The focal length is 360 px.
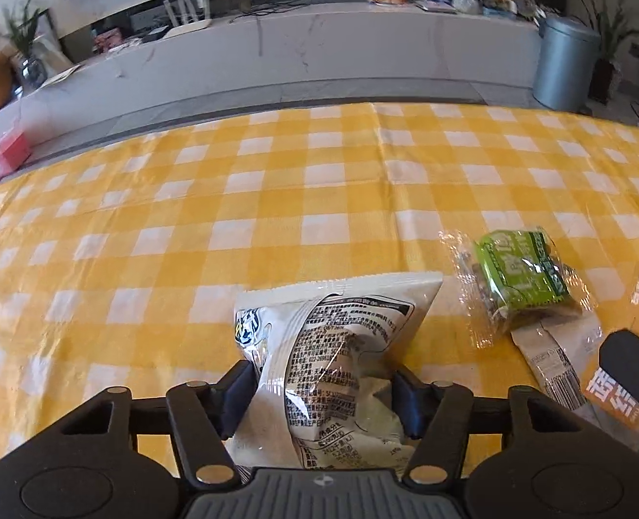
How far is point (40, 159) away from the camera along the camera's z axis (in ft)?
4.34

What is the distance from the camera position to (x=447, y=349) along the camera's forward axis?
0.17 m

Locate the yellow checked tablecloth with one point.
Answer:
[175, 211]

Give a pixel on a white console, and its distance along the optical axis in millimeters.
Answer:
(272, 45), 1225 millimeters

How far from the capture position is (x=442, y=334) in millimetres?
177

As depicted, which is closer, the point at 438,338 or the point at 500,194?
the point at 438,338

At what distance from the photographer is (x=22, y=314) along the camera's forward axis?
0.21m

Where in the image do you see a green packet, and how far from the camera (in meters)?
(521, 274), 0.164 meters

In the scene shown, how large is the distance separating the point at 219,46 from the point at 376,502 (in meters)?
1.51

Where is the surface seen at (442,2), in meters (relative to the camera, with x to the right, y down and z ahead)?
(0.519, -1.112, 1.199)

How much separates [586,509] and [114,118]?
183.7cm

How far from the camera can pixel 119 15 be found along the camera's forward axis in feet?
4.11

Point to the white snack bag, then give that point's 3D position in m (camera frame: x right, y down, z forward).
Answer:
[336,347], at (0.006, 0.029, 0.118)

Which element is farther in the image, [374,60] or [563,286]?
[374,60]

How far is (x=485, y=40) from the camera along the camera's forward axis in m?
1.14

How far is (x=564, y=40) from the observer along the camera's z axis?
0.93 metres

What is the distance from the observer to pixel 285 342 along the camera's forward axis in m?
0.12

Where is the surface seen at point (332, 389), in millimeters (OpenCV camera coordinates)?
(4, 42, 112)

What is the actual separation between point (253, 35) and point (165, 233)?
4.186 feet

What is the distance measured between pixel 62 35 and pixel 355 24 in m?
1.50

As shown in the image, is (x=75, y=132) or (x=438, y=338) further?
(x=75, y=132)
